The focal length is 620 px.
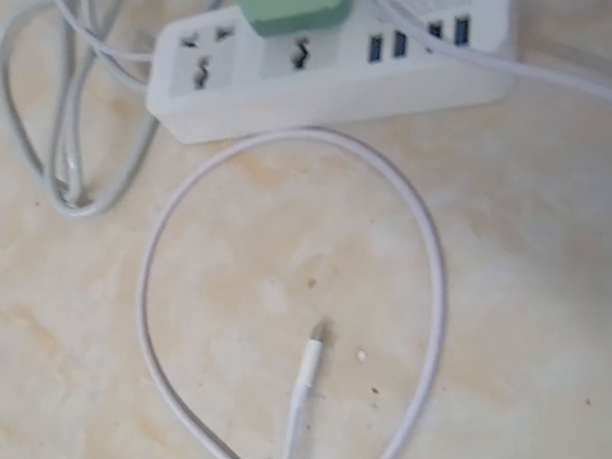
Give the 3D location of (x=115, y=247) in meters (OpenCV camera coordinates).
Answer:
(-0.104, 0.010, 0.322)

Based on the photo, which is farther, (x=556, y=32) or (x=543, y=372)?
(x=556, y=32)

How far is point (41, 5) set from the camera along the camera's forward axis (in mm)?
397

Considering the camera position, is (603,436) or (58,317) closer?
(603,436)

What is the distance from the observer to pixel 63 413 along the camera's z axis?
1.000 ft

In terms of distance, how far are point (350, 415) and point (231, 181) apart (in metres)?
0.117

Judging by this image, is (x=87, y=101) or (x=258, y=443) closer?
(x=258, y=443)

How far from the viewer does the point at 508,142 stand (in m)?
0.264

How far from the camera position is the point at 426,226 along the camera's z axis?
264mm

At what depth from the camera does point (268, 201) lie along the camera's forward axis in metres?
0.296

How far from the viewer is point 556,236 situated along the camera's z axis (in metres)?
0.249

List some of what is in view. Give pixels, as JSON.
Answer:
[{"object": "thin white charging cable", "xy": [433, 289]}]

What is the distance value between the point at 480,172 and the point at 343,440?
0.110 meters

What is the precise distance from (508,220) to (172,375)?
154 mm

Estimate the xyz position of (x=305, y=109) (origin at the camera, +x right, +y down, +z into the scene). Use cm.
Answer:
(-0.4, -4.8, 28.5)

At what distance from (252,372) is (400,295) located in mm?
69

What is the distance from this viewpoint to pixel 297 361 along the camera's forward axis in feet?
0.883

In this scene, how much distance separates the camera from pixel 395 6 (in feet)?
0.855
